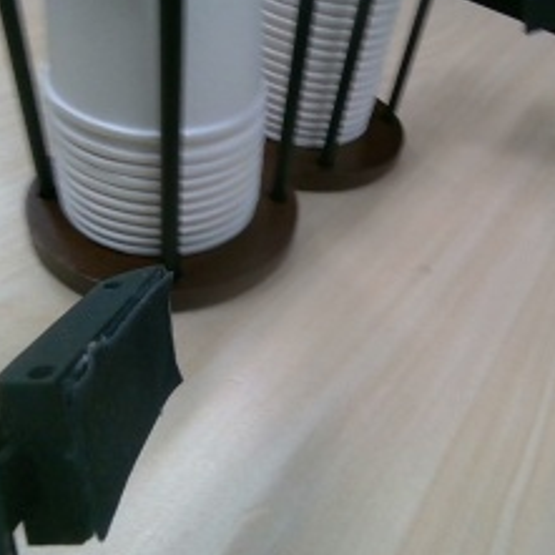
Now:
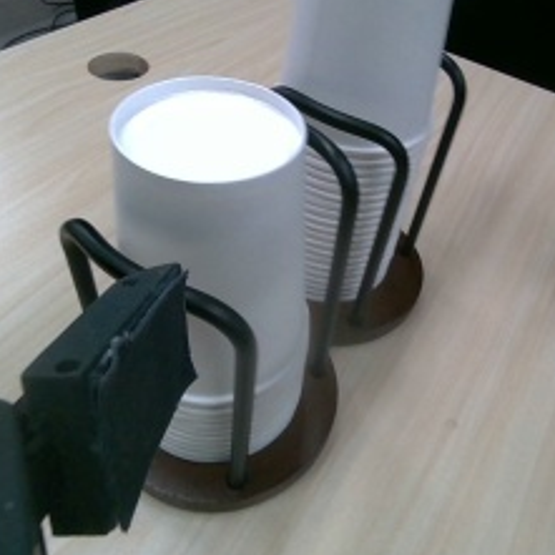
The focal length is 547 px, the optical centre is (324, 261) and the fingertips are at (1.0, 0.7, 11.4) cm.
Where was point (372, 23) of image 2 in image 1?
out of view
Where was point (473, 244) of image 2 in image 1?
[458, 131]
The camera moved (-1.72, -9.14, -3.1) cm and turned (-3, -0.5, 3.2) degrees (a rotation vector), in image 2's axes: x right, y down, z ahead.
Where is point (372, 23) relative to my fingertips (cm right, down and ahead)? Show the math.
In image 1: out of view, so can't triangulate
Estimated depth ≈ 19.6 cm
Right of the camera = (x - centre x) · depth / focal length = (372 - 324) · 19.6 / 547 = 1.7 cm
Down from the camera = (y - centre y) · depth / focal length = (23 - 261) · 19.6 / 547 = -8.5 cm
From the fingertips = (right, down, depth) - fingertips = (1.7, -8.5, 19.6) - (1.0, 0.7, 11.4) = (0.7, -9.2, 8.2) cm
Is that point where the fingertips would close? no
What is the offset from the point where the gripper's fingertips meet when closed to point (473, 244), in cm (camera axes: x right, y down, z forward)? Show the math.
In image 1: (458, 131)
Lens distortion: small
Corrected for the turn = (458, 131) rotated by (3, 0.5, -3.2) degrees = (457, 92)
Disparity in y = 92 - 244 = -152 px
Pixels from centre = 92 - 261 = -169 px
Depth = (focal length · move down - pixels from centre · move ahead) / disparity = (547 · (-9.14) - (-169) · (-3.1)) / (-152) = (-4999.58 - 523.9) / (-152) = -5523.48 / (-152) = 36.3 cm
Right of the camera = (x - centre x) · depth / focal length = (473 - 324) · 36.3 / 547 = 9.9 cm
Down from the camera = (y - centre y) · depth / focal length = (244 - 261) · 36.3 / 547 = -1.1 cm
From the fingertips = (right, down, depth) - fingertips = (9.9, -1.1, 36.3) - (1.0, 0.7, 11.4) = (8.9, -1.8, 24.9) cm
Is that point where the fingertips would close? no
